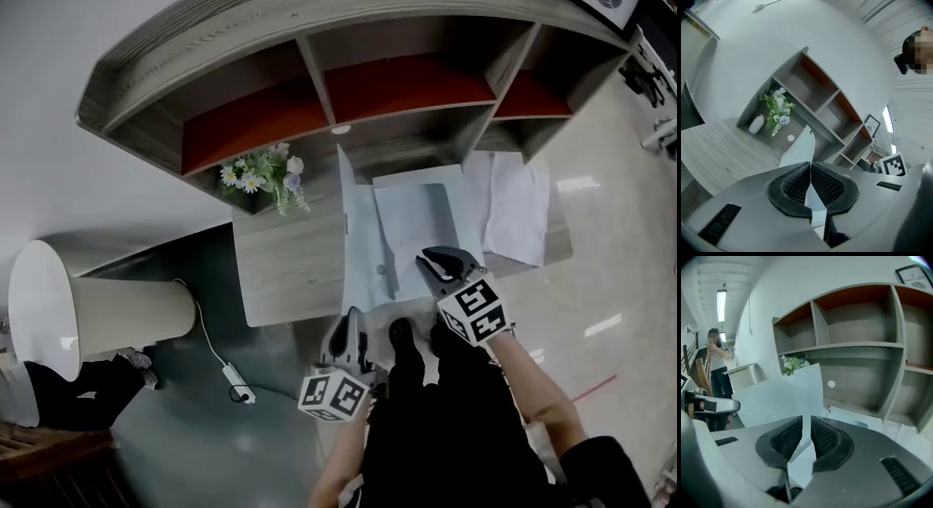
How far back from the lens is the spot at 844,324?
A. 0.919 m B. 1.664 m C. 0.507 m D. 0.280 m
D.
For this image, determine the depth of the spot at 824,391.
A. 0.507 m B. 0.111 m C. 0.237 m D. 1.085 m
A.
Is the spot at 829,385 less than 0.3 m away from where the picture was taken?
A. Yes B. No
B.
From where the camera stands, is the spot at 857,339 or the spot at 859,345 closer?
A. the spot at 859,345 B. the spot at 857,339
A.
